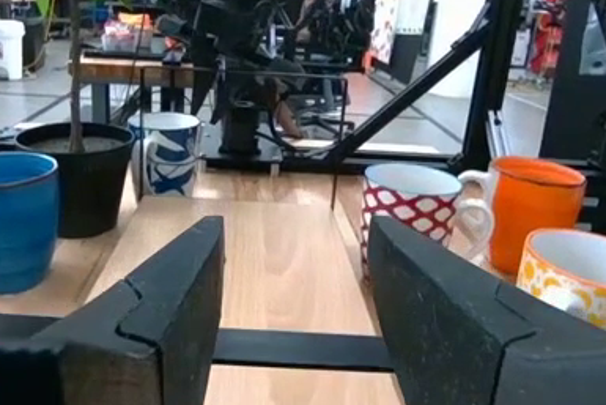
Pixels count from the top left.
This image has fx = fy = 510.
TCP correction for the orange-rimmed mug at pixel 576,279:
right by 17.5cm, then down by 11.5cm
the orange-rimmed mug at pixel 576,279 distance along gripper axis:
15.5cm
